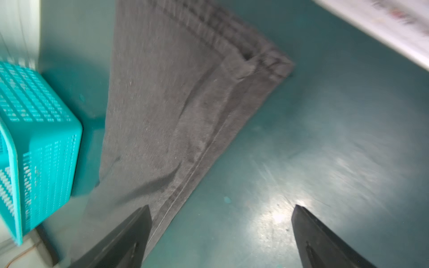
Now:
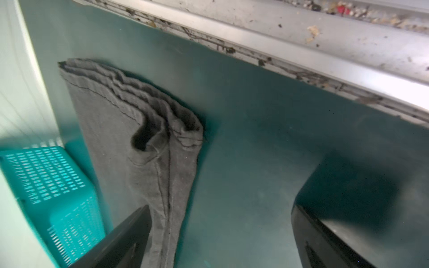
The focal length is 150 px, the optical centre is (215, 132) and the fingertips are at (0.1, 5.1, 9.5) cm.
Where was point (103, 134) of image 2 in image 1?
[143, 59]
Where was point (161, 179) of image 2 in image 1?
[223, 107]
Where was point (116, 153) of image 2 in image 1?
[152, 84]
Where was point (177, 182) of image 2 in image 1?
[236, 114]
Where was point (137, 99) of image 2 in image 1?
[225, 26]
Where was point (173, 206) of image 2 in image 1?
[215, 140]
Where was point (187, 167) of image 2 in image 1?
[256, 99]
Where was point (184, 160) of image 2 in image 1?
[256, 92]
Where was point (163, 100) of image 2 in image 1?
[256, 33]
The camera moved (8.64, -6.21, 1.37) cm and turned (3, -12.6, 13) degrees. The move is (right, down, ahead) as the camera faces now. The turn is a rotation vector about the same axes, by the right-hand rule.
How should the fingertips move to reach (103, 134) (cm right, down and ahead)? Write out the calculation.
In image 1: (143, 59)
Lens distortion: small
Corrected for the turn = (143, 59) rotated by (-3, 12.6, -13) degrees = (169, 87)
Disparity in x = 169 - 103 = 66 px
Pixels from centre = 169 - 215 = -46 px
Depth = (focal length * move right - pixels from centre * move ahead) / disparity = (150 * 8.64 - (-46) * 1.37) / 66 = (1296 - (-63.02)) / 66 = 1359.02 / 66 = 20.6 cm
Right of the camera = (x - centre x) * depth / focal length = (103 - 215) * 20.6 / 150 = -15.4 cm
Down from the camera = (y - centre y) * depth / focal length = (134 - 132) * 20.6 / 150 = 0.3 cm
Offset = (right, down, depth) - fingertips = (-15.4, 0.3, 20.6) - (0.1, 5.1, 9.5) = (-15.5, -4.8, 11.1) cm
If I closed now, would that point be between the fingertips? no
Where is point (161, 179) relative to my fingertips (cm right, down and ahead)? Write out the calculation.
In image 1: (223, 107)
Lens distortion: small
Corrected for the turn = (223, 107) rotated by (-3, 12.6, -13) degrees = (251, 109)
Disparity in x = 251 - 161 = 90 px
Pixels from centre = 251 - 215 = 36 px
Depth = (focal length * move right - pixels from centre * move ahead) / disparity = (150 * 8.64 - 36 * 1.37) / 90 = (1296 - 49.32) / 90 = 1246.68 / 90 = 13.9 cm
Right of the camera ≈ -5.0 cm
Down from the camera ≈ 4.1 cm
Offset = (right, down, depth) - fingertips = (-5.0, 4.1, 13.9) - (0.1, 5.1, 9.5) = (-5.1, -1.0, 4.4) cm
If I closed now, would that point be between the fingertips? no
